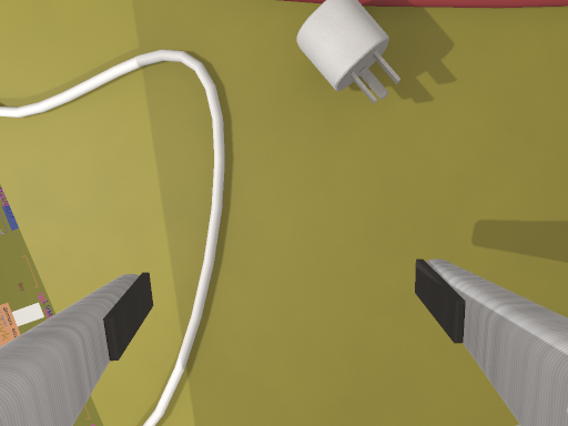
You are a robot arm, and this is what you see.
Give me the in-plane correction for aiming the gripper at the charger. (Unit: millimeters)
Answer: right 27, then up 74
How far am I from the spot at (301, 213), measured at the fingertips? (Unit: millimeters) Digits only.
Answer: 98
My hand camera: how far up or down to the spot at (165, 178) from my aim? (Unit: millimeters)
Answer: up 14
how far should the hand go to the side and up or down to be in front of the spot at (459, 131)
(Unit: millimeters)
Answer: right 86, then up 39
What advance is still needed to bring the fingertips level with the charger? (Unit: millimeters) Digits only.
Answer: 70
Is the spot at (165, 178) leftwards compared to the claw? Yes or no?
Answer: Yes
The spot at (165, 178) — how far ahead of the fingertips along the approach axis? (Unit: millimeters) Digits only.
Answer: 112
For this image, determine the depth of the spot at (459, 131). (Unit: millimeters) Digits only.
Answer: 199
